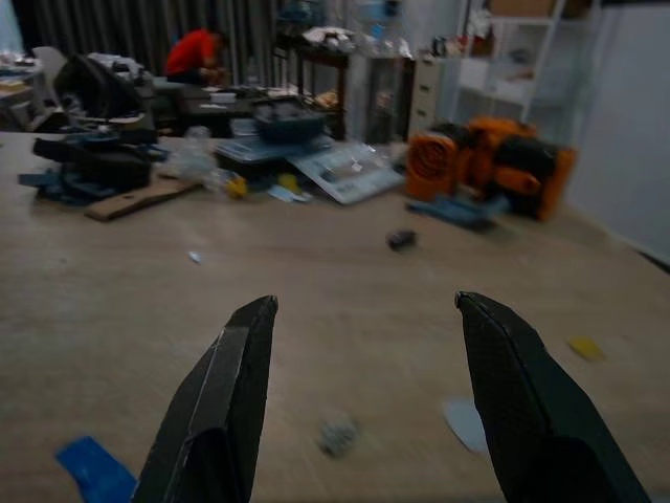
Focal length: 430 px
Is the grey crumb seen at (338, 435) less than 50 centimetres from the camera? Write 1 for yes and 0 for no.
1
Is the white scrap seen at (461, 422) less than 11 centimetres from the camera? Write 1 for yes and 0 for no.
0
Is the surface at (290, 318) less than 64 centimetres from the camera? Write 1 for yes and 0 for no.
1
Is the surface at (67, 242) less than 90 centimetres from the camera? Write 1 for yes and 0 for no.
1
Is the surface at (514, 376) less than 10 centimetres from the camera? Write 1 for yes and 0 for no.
1
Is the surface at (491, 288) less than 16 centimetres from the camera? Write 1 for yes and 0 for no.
0
